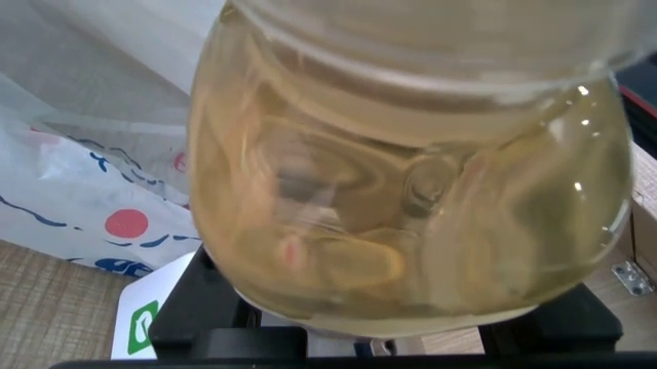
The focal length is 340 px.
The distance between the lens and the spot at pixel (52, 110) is 18.9 centimeters.
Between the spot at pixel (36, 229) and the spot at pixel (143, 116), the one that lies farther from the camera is the spot at pixel (143, 116).
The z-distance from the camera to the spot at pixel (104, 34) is 23.4 centimeters.
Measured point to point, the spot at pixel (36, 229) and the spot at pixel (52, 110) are 9.7 centimeters apart.
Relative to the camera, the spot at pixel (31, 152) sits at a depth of 11.7 centimeters.
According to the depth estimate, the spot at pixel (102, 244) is 14.0 centimeters from the camera.
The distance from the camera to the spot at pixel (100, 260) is 15.4 centimeters.
